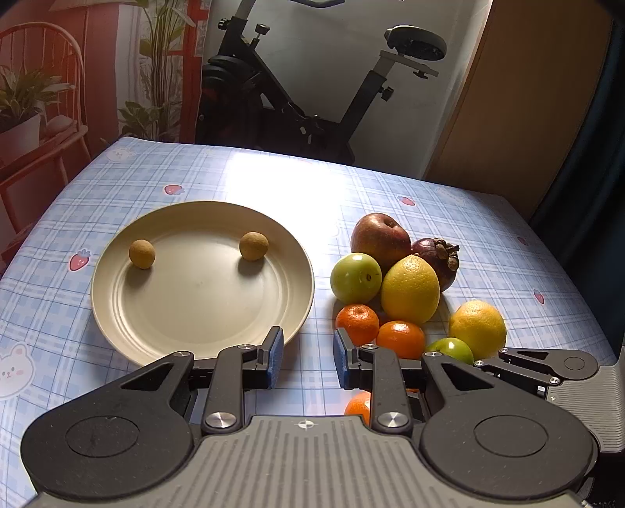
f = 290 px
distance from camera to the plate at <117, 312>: 20 centimeters
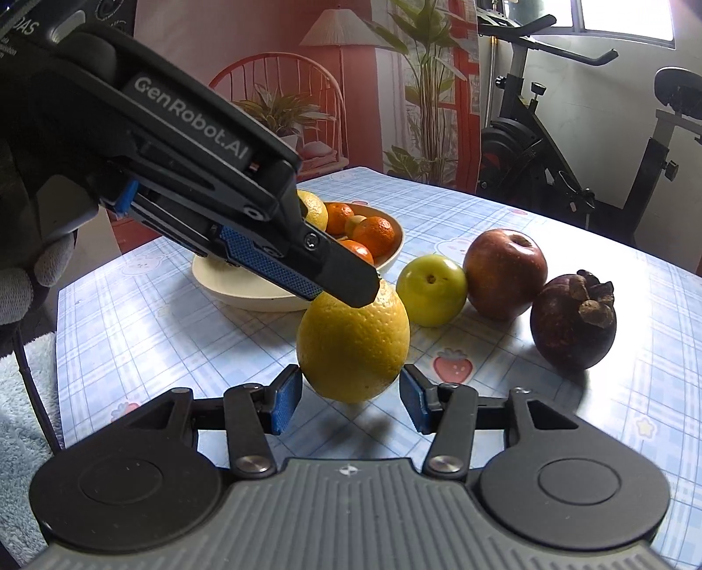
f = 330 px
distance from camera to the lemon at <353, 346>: 12 centimeters
